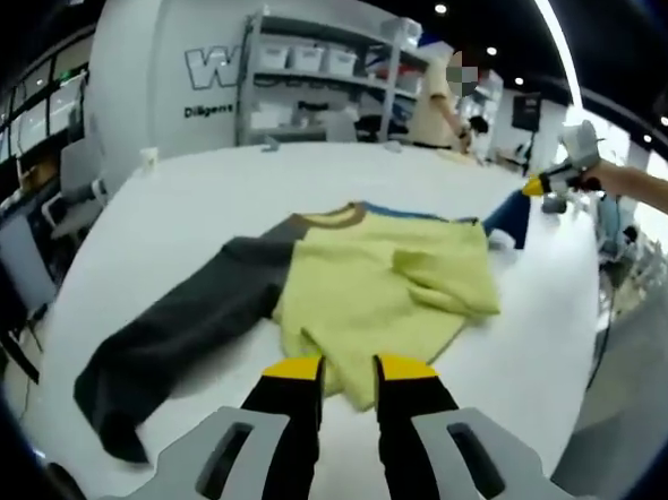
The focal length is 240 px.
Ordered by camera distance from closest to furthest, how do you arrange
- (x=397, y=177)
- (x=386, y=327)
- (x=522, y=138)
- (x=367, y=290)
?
1. (x=386, y=327)
2. (x=367, y=290)
3. (x=397, y=177)
4. (x=522, y=138)

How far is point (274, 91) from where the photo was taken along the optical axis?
7.127 ft

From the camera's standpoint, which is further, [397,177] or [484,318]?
[397,177]

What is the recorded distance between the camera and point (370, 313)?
231mm

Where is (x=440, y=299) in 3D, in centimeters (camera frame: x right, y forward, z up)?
(11.4, 23.6, -5.3)

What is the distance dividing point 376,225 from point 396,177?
361 mm

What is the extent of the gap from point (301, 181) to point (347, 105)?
2684 mm

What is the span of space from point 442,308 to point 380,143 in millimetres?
2551

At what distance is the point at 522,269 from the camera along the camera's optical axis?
1.061ft

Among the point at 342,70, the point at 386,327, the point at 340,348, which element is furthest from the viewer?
the point at 342,70

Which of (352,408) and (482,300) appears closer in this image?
(352,408)

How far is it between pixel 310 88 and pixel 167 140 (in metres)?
1.704

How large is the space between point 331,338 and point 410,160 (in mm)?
941

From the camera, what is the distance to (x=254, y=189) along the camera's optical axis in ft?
1.603

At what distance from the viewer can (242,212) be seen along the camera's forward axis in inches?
15.59

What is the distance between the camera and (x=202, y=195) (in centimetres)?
45.1

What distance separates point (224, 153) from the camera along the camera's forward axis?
789 millimetres

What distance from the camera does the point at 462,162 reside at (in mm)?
1172

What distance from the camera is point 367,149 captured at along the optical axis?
3.299ft

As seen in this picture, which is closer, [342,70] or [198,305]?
[198,305]

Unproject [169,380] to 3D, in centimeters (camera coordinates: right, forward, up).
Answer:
(-13.4, 13.8, -10.4)

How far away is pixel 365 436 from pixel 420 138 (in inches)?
66.62

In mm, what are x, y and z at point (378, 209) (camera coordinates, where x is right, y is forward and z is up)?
(81, 431, 74)
